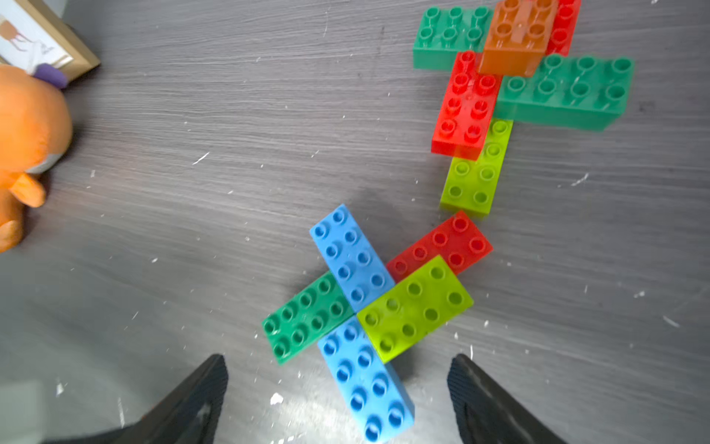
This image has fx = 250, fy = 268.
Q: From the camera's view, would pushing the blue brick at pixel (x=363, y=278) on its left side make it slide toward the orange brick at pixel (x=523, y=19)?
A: yes
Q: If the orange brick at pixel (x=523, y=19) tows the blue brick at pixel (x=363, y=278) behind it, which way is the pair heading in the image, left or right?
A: right
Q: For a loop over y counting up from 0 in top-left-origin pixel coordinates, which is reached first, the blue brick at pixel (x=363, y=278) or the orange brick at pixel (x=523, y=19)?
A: the orange brick
